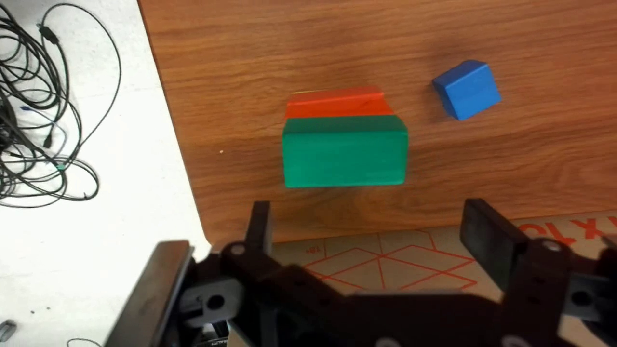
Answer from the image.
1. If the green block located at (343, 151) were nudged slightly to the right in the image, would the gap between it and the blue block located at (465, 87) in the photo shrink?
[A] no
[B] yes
[B]
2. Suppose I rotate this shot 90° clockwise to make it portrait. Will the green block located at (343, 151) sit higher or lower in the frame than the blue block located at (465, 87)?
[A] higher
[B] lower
[A]
